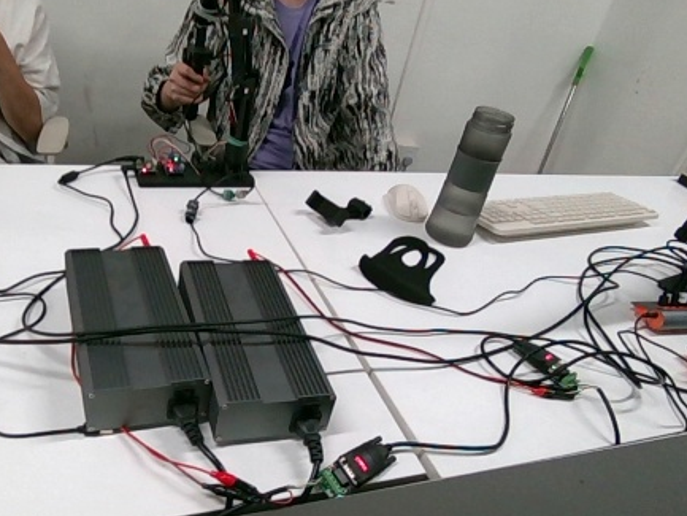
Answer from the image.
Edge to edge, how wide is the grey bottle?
6.9 centimetres.
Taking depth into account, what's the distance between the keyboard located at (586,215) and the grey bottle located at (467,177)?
36.6 centimetres.
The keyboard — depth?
116.8 centimetres.
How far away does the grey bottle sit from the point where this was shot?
95.6 centimetres.
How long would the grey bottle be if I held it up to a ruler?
21.8 centimetres.
